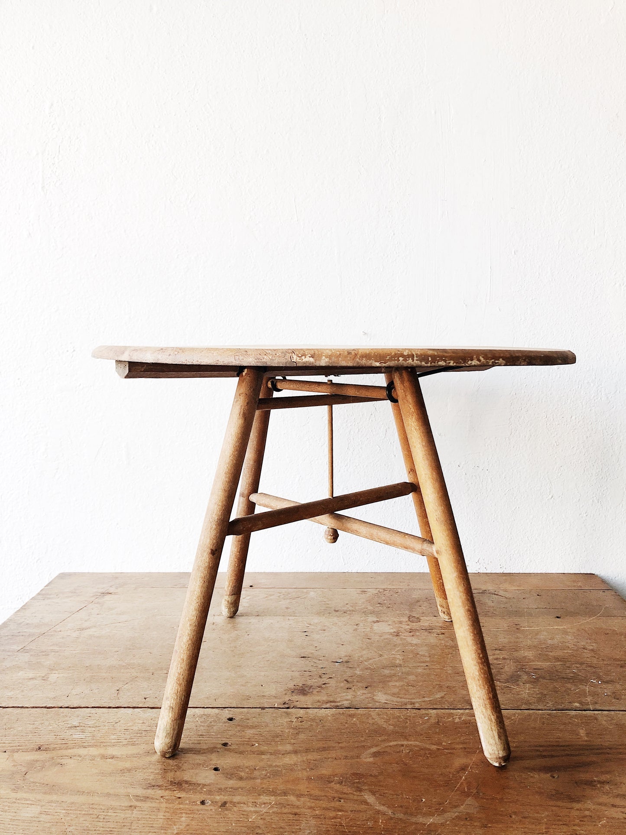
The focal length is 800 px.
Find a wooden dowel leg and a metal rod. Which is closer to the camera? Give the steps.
Wooden dowel leg: pixel (453, 570), depth ≈ 85.2 cm
Metal rod: pixel (330, 530), depth ≈ 114.4 cm
Depths: 85.2 < 114.4
Answer: wooden dowel leg
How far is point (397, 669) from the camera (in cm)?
102.5
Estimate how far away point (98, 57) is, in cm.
126.7
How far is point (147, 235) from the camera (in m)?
1.30
